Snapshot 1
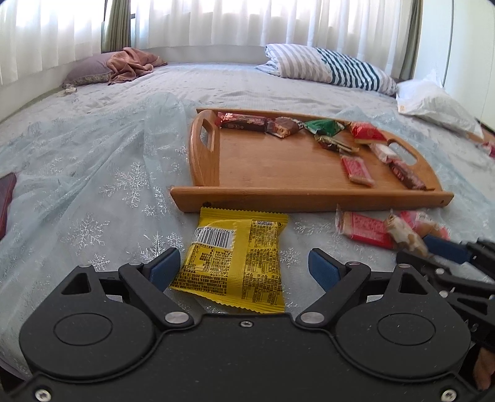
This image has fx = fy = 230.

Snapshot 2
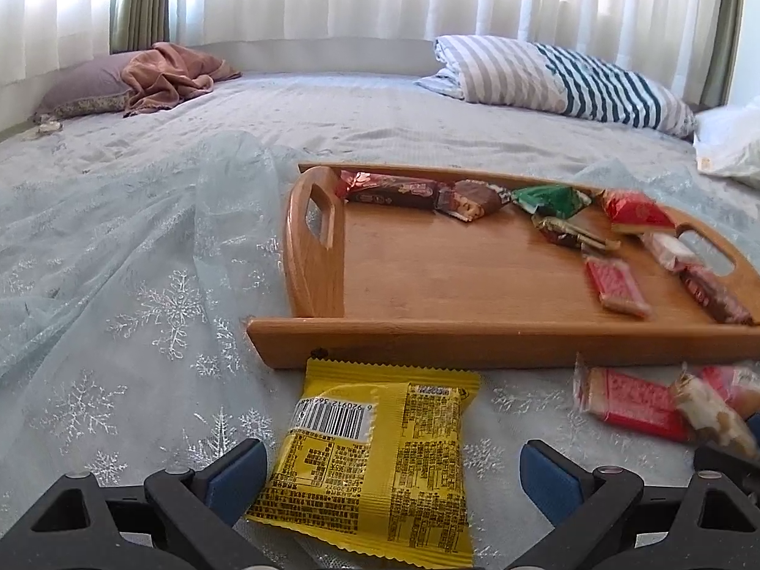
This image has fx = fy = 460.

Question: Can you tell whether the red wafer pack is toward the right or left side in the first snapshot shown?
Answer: right

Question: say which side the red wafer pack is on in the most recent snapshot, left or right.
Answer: right

